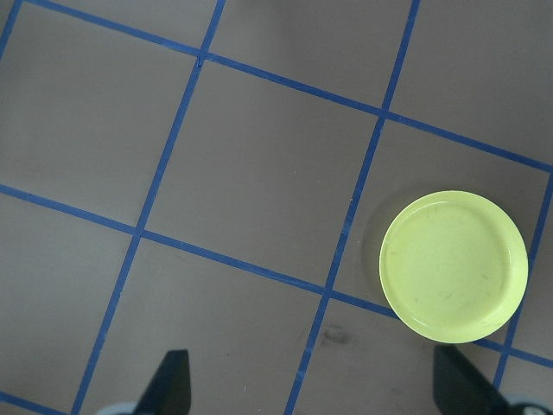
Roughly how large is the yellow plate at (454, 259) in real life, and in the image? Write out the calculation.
Real span ~ 18.4 cm
Edge pixels: (453, 191), (453, 342)
Apparent span = 342 - 191 = 151 px
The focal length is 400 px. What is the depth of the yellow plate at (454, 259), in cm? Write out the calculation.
Depth = focal length * real span / apparent span = 400 * 18.4 / 151 = 48.7 cm
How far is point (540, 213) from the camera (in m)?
0.508
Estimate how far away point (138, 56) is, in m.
0.501
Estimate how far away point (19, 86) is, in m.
0.494
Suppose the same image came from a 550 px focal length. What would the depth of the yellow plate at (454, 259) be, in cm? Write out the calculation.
Depth = focal length * real span / apparent span = 550 * 18.4 / 151 = 67.0 cm
